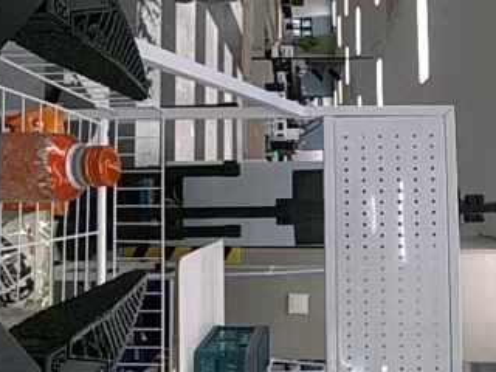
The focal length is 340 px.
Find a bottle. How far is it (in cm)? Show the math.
Location: (51, 166)
Edge pixels: (60, 135), (60, 200)
Apparent size = 200 - 135 = 65 px
Real size ≈ 5.8 cm
Depth = focal length * real size / apparent size = 340 * 5.8 / 65 = 30.3 cm
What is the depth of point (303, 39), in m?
7.45
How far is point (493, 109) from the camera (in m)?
2.62
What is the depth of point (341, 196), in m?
0.49
